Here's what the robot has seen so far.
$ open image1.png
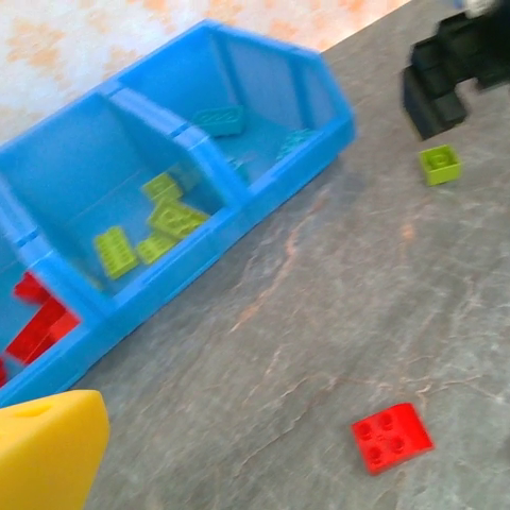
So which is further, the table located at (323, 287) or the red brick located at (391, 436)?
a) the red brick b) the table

b

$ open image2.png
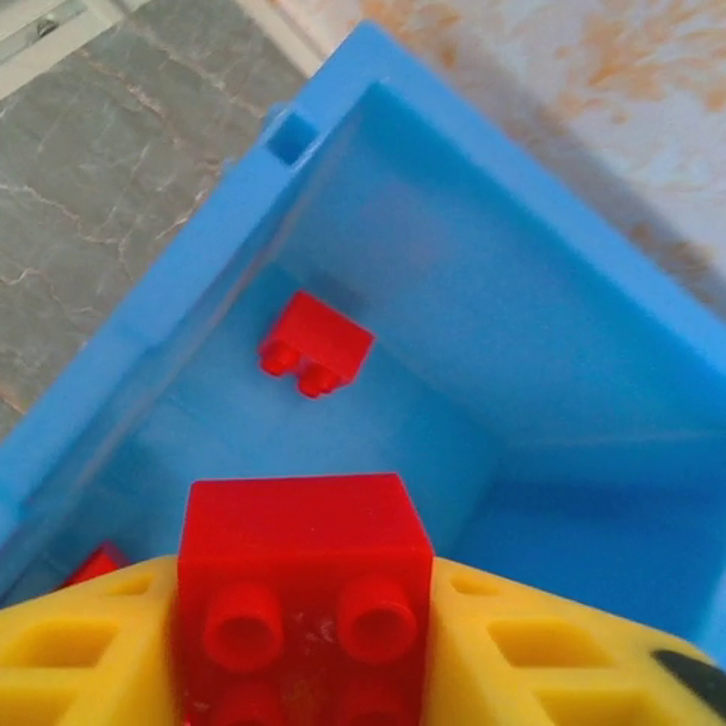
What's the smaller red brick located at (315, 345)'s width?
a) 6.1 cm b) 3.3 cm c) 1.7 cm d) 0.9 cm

b

